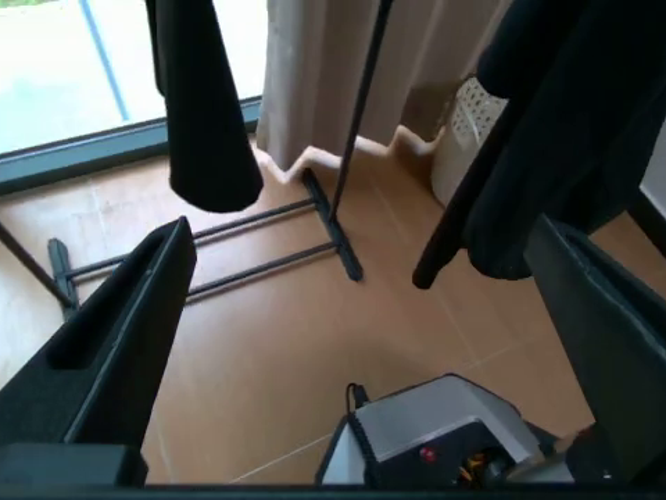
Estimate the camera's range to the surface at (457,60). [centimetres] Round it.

about 128 cm

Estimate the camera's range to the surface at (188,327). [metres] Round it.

about 1.13 m

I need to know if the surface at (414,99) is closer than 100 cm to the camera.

no

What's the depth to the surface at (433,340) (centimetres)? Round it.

about 122 cm

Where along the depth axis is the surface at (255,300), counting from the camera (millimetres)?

about 1184 mm

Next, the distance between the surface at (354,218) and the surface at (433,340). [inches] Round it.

about 16 in

